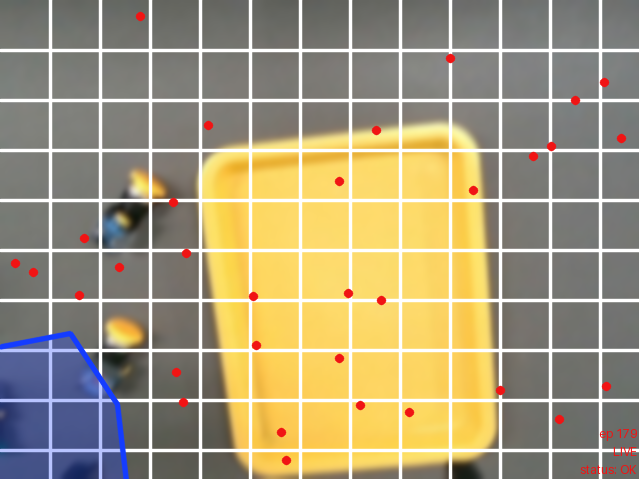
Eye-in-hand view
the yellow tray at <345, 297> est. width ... 0.270m
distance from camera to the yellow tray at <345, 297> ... 0.593m
